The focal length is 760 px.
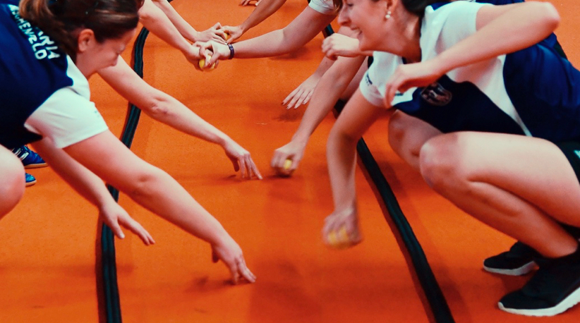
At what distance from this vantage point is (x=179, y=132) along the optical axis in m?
3.08

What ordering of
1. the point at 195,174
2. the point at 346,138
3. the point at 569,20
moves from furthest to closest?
1. the point at 569,20
2. the point at 195,174
3. the point at 346,138

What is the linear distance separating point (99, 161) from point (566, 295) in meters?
1.20

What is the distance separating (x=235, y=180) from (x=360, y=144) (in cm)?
56

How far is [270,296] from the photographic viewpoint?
205 cm

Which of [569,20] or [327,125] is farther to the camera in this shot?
[569,20]

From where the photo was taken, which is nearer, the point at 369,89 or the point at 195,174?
the point at 369,89

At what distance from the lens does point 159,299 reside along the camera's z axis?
2006 millimetres

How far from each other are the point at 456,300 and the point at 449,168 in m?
0.42

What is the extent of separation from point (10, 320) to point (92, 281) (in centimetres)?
25

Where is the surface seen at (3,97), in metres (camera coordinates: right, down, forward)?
(-0.64, -0.14, 1.67)

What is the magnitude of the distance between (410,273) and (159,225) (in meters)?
0.77

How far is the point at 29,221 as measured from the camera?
2340 millimetres

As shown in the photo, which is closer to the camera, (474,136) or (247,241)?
(474,136)

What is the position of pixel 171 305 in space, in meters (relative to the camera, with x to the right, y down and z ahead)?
(-0.31, 0.37, 1.98)

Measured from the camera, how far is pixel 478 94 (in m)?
1.91

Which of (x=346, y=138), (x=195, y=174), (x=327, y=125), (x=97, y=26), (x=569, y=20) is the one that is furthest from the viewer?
(x=569, y=20)

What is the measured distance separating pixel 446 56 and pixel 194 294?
2.95 feet

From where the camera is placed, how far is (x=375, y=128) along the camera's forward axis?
3.17 m

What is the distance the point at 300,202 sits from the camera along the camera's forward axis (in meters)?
2.55

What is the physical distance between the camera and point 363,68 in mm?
2964

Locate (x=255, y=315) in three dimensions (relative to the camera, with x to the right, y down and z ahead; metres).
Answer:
(-0.09, 0.39, 1.96)

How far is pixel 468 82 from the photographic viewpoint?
190cm
